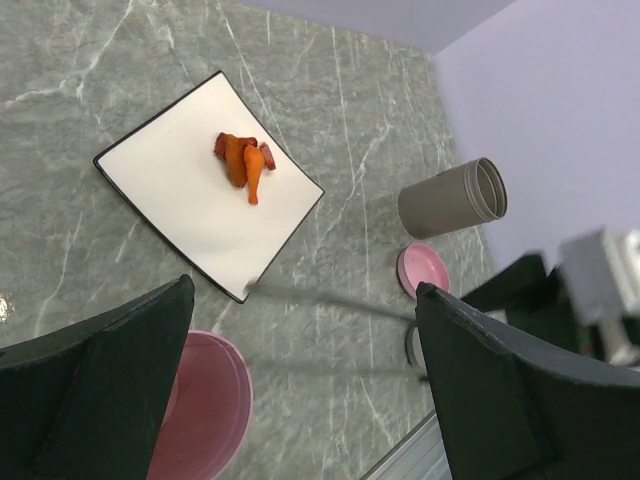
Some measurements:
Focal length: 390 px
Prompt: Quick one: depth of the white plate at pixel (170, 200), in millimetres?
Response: About 432 millimetres from the camera.

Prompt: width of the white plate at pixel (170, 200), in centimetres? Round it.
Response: Best guess: 22 centimetres.

